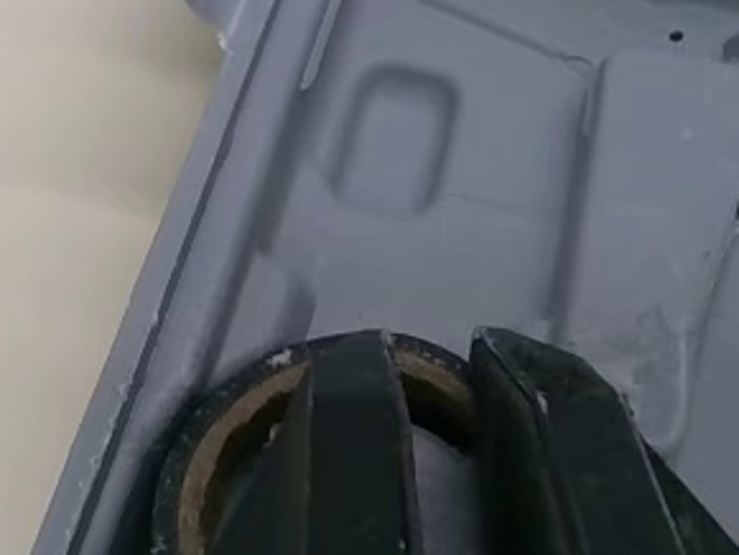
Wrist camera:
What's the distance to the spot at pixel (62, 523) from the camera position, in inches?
About 3.6 inches.
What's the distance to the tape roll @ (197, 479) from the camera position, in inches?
About 3.8 inches.
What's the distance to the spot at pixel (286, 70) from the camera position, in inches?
About 4.7 inches.
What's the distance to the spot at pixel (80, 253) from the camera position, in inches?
About 5.1 inches.
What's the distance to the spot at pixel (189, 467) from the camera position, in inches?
About 3.8 inches.
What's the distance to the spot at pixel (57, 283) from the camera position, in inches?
About 5.0 inches.
